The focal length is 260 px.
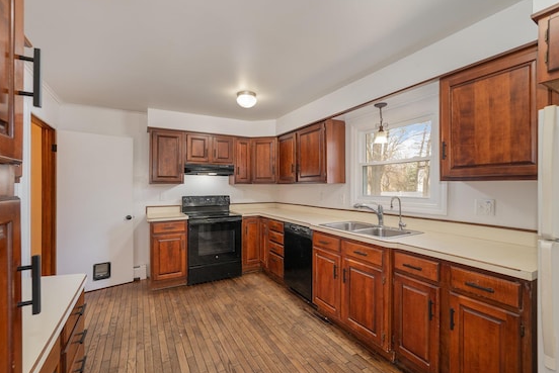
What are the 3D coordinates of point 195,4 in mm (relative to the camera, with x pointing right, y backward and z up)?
(-530, -1674, 1145)

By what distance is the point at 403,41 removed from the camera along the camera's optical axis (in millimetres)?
2100

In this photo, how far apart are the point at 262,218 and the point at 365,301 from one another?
7.29 ft

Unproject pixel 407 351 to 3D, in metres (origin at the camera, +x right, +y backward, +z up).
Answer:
(0.94, -1.86, -1.22)

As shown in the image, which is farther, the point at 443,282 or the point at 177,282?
the point at 177,282

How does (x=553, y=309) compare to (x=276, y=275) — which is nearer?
(x=553, y=309)

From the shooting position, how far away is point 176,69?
8.36ft

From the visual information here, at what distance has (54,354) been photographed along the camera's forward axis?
3.57 feet

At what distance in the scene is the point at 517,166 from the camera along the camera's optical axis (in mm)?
1628

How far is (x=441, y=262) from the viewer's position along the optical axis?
1693mm

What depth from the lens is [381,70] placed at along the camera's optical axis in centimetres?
254

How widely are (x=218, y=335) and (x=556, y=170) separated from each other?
8.65 ft

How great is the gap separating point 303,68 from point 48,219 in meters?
3.57

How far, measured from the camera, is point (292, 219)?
130 inches

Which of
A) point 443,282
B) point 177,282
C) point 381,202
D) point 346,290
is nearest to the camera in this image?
point 443,282

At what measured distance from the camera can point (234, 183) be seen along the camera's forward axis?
4.33m

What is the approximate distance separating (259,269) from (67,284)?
2.91 meters

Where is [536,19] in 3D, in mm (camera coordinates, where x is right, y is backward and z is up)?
(1339, -1406, 868)

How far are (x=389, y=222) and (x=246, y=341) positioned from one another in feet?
6.03

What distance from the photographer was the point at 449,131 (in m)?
1.97

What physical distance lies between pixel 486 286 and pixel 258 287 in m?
2.64

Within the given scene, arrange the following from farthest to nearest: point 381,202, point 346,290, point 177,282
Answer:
point 177,282
point 381,202
point 346,290

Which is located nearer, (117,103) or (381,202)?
(381,202)
